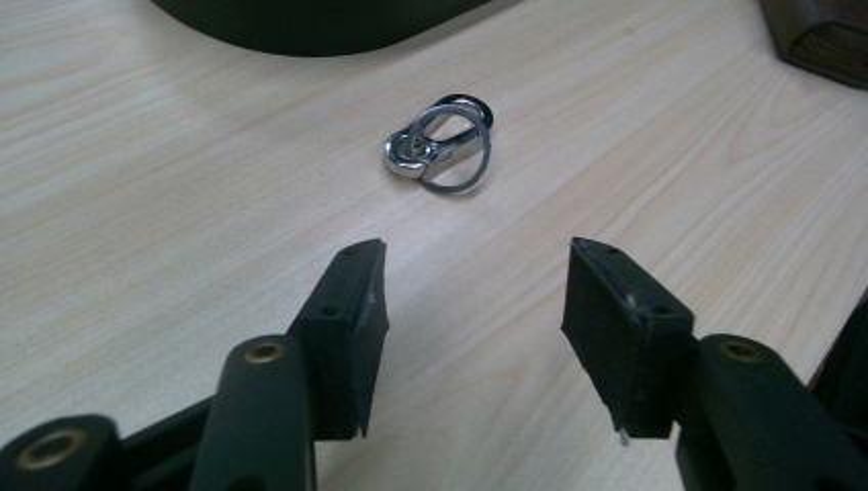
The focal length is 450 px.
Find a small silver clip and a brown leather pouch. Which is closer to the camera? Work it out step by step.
Small silver clip: pixel (414, 150), depth ≈ 15.8 cm
Brown leather pouch: pixel (817, 27), depth ≈ 21.6 cm
Compare the depths: 15.8 < 21.6
Answer: small silver clip
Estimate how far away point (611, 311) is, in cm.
8.0
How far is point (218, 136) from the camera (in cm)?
15.2
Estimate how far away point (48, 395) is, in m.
0.112
